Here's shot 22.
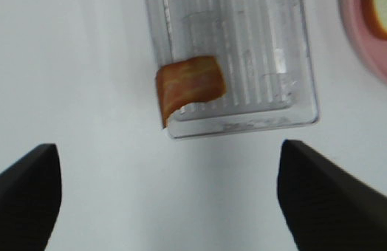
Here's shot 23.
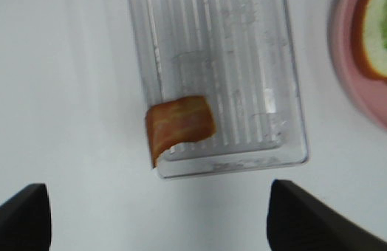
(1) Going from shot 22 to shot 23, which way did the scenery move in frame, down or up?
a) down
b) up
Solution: a)
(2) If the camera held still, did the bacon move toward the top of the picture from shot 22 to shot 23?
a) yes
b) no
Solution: b)
